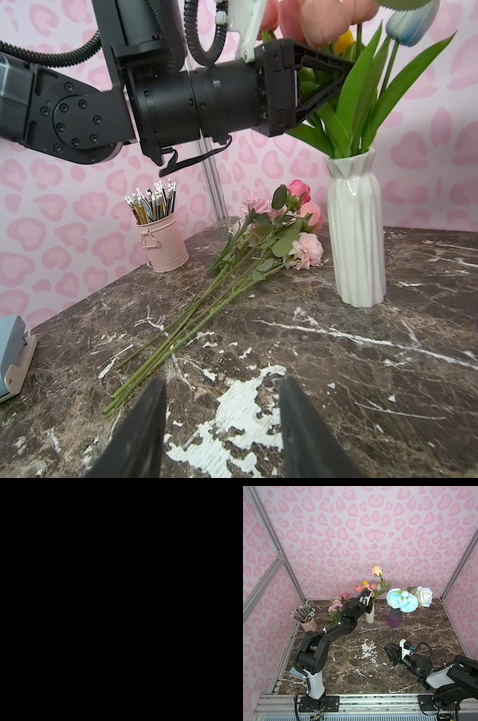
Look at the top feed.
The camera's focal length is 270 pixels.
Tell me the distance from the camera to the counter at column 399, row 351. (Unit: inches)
11.0 inches.

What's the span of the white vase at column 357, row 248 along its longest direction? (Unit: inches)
7.1 inches.

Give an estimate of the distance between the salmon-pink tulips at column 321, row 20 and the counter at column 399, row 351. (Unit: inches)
12.2 inches.

